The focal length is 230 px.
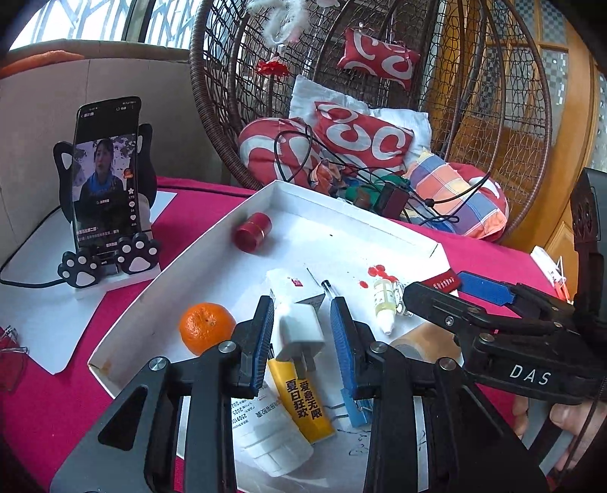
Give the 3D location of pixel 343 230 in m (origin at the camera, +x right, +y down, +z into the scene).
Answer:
(0.059, -0.025, 0.317)

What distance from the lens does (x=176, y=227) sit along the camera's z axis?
10.00 inches

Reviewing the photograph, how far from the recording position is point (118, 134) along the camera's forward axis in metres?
0.150

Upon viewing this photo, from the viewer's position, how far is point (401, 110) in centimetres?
76.3

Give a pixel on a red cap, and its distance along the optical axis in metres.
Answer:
[252, 237], 0.231 metres

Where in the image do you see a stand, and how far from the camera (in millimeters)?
[138, 254], 166 millimeters

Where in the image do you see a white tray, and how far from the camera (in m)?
[213, 243], 0.209 m

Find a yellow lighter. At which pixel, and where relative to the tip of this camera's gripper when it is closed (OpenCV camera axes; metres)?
[304,398], offset (0.003, 0.063, -0.001)

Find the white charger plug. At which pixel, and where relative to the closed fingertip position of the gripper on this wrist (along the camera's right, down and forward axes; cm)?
(302, 334), offset (0.1, 1.4, -0.3)

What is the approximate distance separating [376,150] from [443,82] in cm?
50.9

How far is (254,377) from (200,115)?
1.263ft

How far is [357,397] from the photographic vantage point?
64 mm

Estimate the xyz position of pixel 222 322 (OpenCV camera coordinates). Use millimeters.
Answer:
(-53, 50, 145)

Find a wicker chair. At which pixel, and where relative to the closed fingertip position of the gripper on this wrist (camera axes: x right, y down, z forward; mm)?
(379, 95), offset (341, -693, 675)

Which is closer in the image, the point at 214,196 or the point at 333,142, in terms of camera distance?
the point at 214,196

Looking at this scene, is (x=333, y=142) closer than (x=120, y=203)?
No

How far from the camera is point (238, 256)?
9.35 inches

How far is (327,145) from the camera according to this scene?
26.26 inches

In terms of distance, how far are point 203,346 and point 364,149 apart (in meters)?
0.739

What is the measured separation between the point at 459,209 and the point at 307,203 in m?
0.414

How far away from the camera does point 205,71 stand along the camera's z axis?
289 mm

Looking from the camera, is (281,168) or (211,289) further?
(281,168)

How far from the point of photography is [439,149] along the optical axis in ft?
2.489
